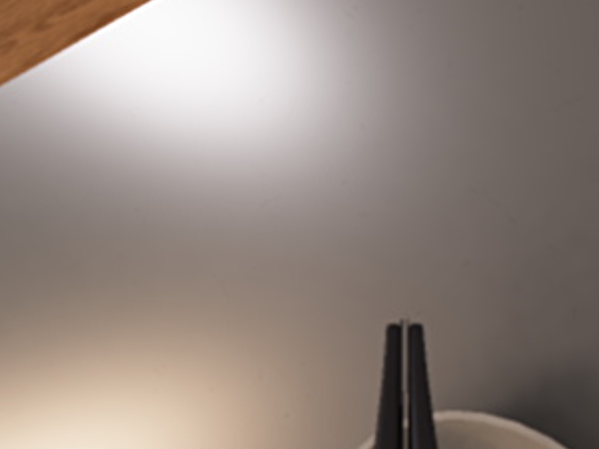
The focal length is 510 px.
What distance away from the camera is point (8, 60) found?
2.20 metres

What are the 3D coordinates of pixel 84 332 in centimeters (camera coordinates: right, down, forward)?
(-14.6, 7.6, 40.9)

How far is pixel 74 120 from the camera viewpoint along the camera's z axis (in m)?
0.44

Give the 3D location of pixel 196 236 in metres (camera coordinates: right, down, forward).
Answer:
(-0.062, 0.007, 0.357)

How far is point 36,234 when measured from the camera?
0.45m

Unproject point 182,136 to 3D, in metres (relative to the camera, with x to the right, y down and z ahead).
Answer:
(-0.075, -0.061, 0.373)

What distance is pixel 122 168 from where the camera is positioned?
404mm

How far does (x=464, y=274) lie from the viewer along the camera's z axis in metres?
0.25

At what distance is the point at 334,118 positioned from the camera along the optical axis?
30.5 cm

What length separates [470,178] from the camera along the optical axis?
25.3 centimetres

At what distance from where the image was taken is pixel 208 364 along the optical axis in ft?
1.12

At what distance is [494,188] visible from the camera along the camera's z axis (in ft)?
0.81
